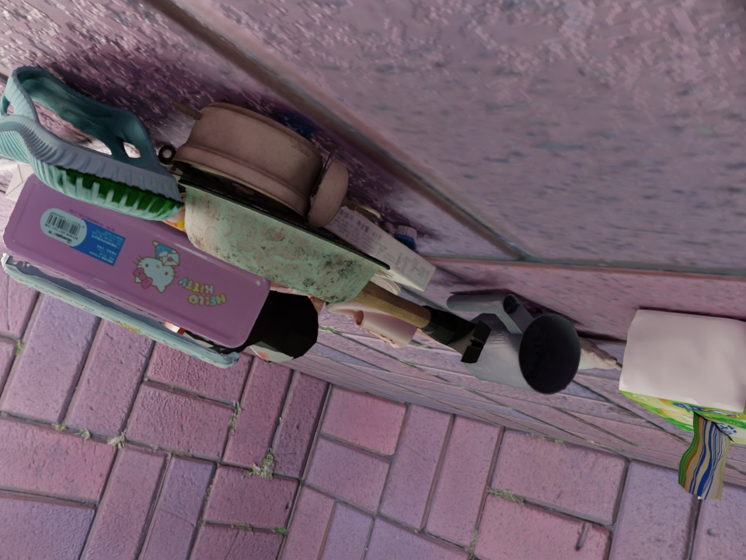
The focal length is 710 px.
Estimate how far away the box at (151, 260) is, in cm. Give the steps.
Opposite edges: (8, 219), (255, 324)
Real span ≈ 22.7 cm
Span in pixels = sqrt((255 - 8)^2 + (324 - 219)^2) = 268 px
Distance from the camera = focal length * real span / span in pixels = 710 * 22.7 / 268 = 60.1 cm
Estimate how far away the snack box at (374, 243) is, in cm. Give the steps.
Opposite edges: (332, 218), (427, 285)
Real span ≈ 9.4 cm
Span in pixels = sqrt((427 - 332)^2 + (285 - 218)^2) = 116 px
Distance from the camera = focal length * real span / span in pixels = 710 * 9.4 / 116 = 57.5 cm
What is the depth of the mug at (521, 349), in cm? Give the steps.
Opposite edges: (446, 305), (578, 336)
Real span ≈ 14.5 cm
Span in pixels = sqrt((578 - 446)^2 + (336 - 305)^2) = 136 px
Distance from the camera = focal length * real span / span in pixels = 710 * 14.5 / 136 = 75.7 cm
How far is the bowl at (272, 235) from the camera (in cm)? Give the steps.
Opposite edges: (186, 192), (385, 269)
Real span ≈ 14.9 cm
Span in pixels = sqrt((385 - 186)^2 + (269 - 192)^2) = 213 px
Distance from the camera = focal length * real span / span in pixels = 710 * 14.9 / 213 = 49.7 cm
